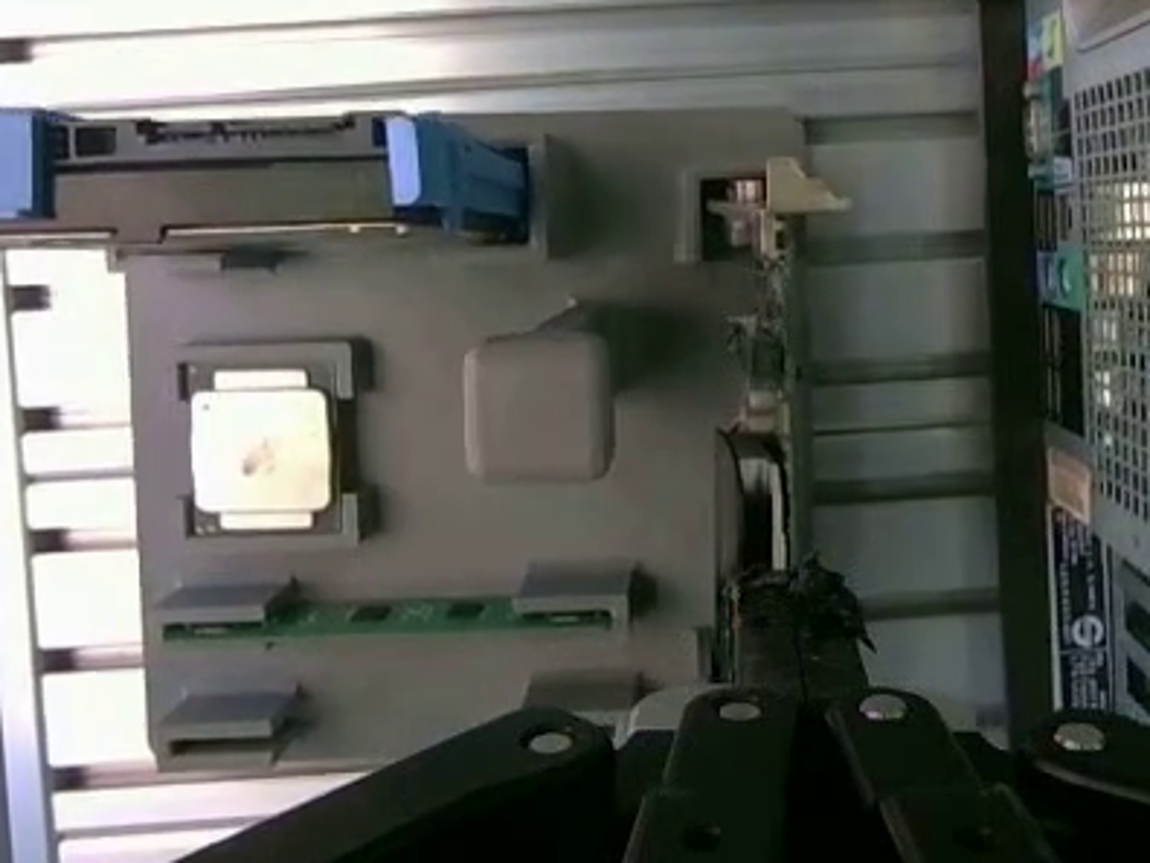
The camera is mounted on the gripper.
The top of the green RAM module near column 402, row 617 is 0.033 metres above the table.
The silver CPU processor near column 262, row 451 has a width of 0.042 metres.
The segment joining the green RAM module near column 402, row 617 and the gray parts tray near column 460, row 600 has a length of 0.021 metres.
